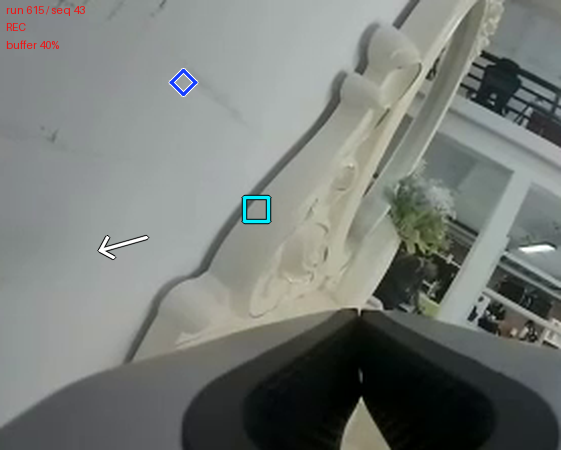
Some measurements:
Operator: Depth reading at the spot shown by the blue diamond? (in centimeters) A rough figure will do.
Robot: Looks like 14 cm.
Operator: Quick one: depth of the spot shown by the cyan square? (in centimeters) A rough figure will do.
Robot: Maybe 25 cm.
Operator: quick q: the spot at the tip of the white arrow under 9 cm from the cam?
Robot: nope
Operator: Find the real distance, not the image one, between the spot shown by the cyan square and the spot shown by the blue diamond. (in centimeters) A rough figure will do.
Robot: roughly 13 cm
